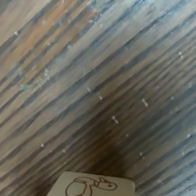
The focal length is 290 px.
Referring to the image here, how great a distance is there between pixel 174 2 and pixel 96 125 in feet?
0.170

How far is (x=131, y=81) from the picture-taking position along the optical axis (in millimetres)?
107

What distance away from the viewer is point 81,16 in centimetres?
10.6

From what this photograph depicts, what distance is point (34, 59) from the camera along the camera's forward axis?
11.1 centimetres

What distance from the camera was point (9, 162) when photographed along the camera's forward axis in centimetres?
11.9

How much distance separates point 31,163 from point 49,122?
0.068 ft

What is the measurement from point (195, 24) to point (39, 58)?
0.057m

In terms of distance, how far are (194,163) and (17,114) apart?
7.2 centimetres

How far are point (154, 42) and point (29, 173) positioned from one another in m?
0.073

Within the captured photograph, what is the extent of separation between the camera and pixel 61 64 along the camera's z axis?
0.359 feet

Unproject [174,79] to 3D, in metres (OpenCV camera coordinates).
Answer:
(0.027, -0.007, 0.104)

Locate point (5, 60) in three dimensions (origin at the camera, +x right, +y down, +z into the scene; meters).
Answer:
(-0.037, -0.015, 0.113)

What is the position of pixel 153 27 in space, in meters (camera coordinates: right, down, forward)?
(0.019, -0.024, 0.103)

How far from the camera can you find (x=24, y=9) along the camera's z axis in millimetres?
109

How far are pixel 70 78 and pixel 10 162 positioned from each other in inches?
1.78

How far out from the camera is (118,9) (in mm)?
103

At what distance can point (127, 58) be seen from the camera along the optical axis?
0.346 ft

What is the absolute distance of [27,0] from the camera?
108mm
